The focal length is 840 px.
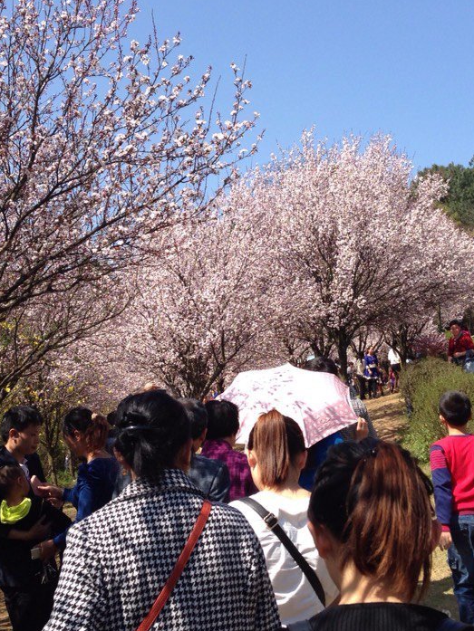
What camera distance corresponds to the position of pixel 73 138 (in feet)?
21.5

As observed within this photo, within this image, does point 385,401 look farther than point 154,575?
Yes

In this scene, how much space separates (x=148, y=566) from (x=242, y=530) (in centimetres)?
30

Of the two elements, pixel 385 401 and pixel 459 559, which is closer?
pixel 459 559

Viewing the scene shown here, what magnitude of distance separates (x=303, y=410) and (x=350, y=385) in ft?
53.5

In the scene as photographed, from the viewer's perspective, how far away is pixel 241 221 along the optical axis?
17336mm

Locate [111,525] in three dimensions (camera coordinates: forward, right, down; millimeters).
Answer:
(2203, -325, 543)

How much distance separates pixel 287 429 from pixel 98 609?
1.44 meters

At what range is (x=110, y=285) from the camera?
8593 mm

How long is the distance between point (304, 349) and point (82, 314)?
11.7 meters

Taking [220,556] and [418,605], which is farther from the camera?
[220,556]

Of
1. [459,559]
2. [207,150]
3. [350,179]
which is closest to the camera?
[459,559]

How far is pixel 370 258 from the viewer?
66.4ft

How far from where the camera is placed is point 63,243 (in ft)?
20.7

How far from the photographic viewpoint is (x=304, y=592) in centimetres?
307

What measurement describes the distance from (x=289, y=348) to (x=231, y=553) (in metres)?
17.6

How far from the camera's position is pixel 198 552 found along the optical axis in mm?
2239

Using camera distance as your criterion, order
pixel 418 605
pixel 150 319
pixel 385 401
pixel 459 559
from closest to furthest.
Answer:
1. pixel 418 605
2. pixel 459 559
3. pixel 150 319
4. pixel 385 401

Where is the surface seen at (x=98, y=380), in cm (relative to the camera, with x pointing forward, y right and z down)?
(1652, -269, 126)

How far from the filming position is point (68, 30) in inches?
257

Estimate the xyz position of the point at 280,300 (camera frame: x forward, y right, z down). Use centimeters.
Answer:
(1751, 91, -32)

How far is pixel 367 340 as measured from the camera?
1240 inches

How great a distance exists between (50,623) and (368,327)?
21537 mm
